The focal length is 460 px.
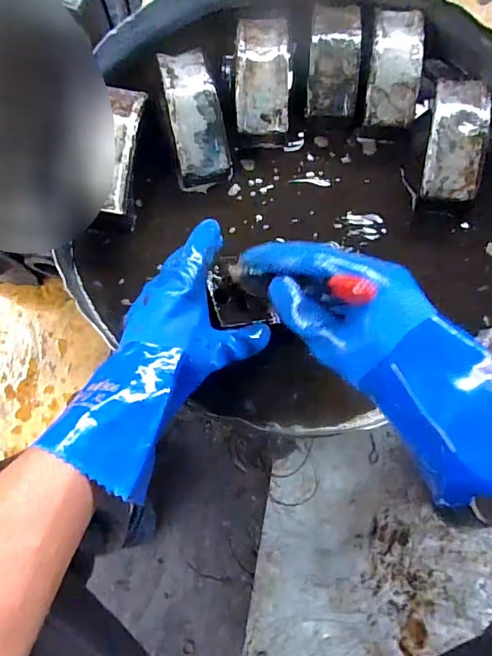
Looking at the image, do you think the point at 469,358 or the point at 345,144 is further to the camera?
the point at 345,144

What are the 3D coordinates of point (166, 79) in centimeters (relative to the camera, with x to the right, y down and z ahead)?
(-9.4, -29.3, 54.0)

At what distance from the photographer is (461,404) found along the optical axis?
28.9 cm

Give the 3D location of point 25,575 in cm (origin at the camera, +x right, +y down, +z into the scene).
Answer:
(-13.4, 15.1, 27.9)

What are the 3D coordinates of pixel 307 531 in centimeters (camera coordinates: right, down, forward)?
(10.2, 33.8, 76.2)

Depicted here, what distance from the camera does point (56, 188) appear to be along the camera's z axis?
0.517 meters

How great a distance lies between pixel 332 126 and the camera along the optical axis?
58.2 centimetres

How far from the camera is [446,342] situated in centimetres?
29.8

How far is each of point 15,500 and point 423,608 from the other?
0.719 m

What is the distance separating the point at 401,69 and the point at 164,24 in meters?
0.301

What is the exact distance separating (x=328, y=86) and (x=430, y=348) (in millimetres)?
394

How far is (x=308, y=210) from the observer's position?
0.558m

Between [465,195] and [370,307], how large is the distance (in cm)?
28.8

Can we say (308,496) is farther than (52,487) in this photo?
Yes

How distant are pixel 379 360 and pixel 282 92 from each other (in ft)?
1.263

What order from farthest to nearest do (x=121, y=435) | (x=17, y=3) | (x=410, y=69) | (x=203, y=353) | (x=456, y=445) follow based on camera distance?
(x=17, y=3) > (x=410, y=69) > (x=203, y=353) > (x=121, y=435) > (x=456, y=445)

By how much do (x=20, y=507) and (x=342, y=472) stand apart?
599mm

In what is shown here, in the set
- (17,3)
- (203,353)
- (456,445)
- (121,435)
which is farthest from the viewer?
(17,3)

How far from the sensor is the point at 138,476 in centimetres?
33.6

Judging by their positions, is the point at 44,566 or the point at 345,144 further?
the point at 345,144

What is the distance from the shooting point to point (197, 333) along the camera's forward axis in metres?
0.403

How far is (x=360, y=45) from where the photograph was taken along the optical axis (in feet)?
1.772

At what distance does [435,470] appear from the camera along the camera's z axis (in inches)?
11.75
